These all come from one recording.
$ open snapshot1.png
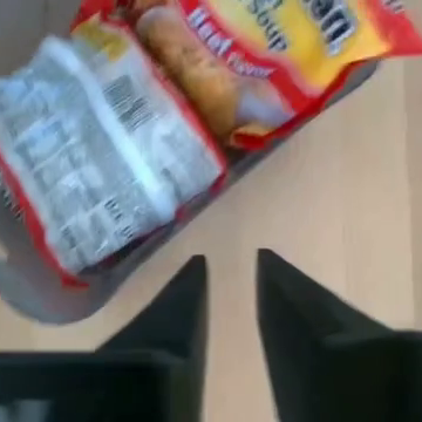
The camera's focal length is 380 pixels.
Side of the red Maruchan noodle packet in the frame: left.
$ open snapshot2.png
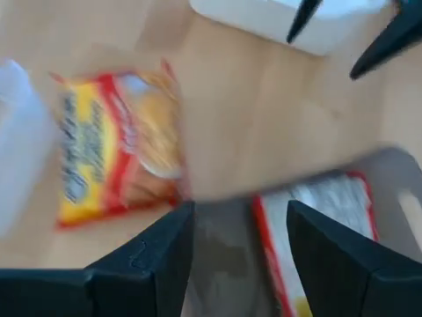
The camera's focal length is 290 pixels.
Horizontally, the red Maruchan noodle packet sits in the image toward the left.
